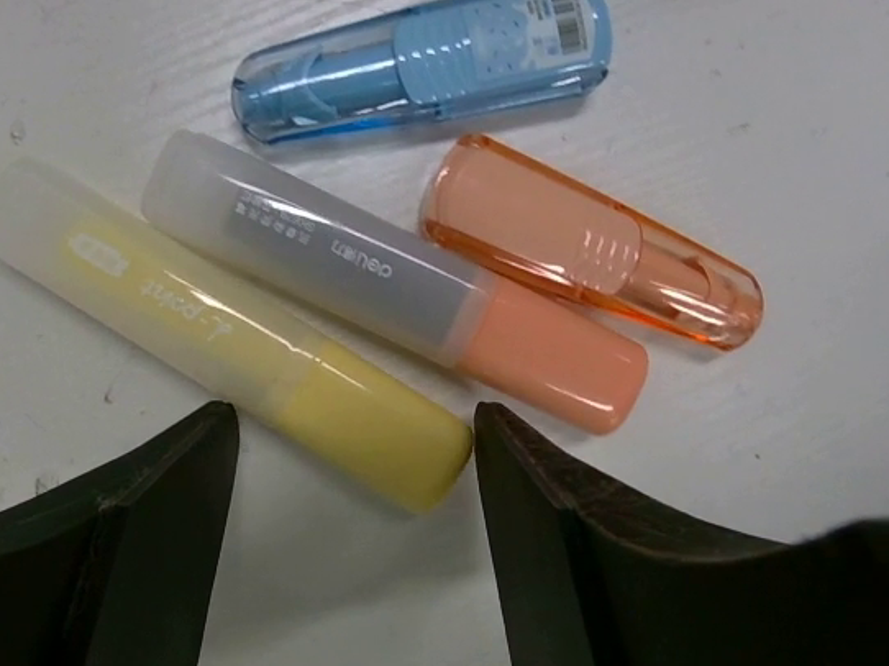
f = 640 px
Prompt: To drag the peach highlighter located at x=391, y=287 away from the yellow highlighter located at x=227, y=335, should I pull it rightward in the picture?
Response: Yes

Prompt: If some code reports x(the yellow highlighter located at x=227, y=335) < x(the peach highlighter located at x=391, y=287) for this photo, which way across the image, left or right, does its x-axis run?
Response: Right

